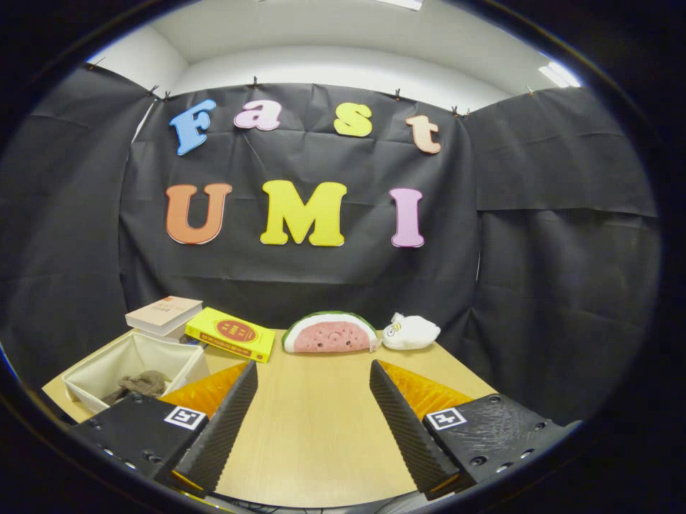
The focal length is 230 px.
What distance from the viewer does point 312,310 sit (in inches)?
37.58

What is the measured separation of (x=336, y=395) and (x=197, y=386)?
463 mm

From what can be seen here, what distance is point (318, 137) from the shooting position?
94.2cm

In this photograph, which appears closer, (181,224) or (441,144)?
(181,224)

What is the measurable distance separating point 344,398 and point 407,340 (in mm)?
312

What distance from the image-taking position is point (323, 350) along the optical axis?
0.64 m

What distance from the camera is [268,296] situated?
92.5 cm

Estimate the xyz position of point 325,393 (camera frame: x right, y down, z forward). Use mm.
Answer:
(-33, 368, 448)

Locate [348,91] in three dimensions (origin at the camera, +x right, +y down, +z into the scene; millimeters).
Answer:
(60, -1070, 957)

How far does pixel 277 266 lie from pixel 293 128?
2.479ft

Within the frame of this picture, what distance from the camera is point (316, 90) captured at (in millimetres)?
929

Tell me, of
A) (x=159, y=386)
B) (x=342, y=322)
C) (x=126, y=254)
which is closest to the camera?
(x=159, y=386)

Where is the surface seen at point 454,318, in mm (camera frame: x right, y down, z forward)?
(568, 351, 1029)

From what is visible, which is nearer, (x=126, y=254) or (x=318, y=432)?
(x=318, y=432)

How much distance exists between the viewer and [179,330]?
52.5 centimetres

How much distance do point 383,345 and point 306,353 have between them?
27.0cm

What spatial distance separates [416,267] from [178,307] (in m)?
1.00

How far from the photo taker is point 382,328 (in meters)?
1.01

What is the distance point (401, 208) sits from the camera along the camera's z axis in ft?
3.27

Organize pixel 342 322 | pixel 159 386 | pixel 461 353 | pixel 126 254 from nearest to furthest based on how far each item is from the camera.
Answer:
pixel 159 386, pixel 342 322, pixel 126 254, pixel 461 353

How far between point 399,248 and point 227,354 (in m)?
0.83

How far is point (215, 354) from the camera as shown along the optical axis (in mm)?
539

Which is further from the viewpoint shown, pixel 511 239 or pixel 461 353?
pixel 461 353
